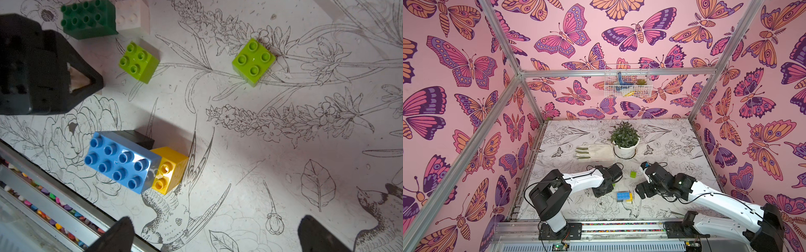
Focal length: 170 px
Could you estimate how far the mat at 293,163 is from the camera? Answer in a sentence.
The estimated depth of the mat at 293,163 from the camera is 0.178 m.
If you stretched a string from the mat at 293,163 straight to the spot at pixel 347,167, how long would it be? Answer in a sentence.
The vector from the mat at 293,163 to the spot at pixel 347,167 has a length of 0.052 m.
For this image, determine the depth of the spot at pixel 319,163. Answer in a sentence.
The range from the camera to the spot at pixel 319,163 is 0.172 m.
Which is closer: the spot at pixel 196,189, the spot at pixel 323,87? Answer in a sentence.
In the depth comparison of the spot at pixel 196,189 and the spot at pixel 323,87, the closer one is the spot at pixel 323,87.
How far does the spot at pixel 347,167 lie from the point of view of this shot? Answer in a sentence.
Measured from the camera, the spot at pixel 347,167 is 0.165 m away.
